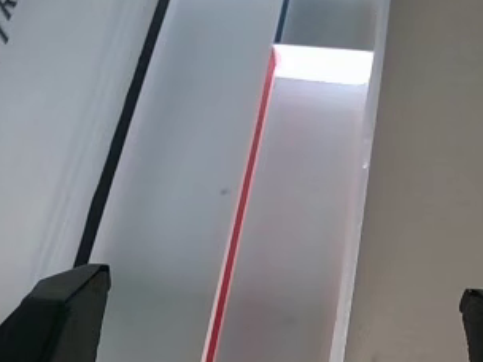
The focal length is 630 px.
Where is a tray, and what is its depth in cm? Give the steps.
Position in the image: (213, 256)
Edges: (120, 161), (364, 197)
Size in the image = √((364 − 120)² + (197 − 161)²) = 247 px
True size ≈ 8.7 cm
Depth = focal length × true size / size in the image = 630 × 8.7 / 247 = 22.2 cm
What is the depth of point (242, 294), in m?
0.201
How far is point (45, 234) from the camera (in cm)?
19.4
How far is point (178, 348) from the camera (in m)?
0.192
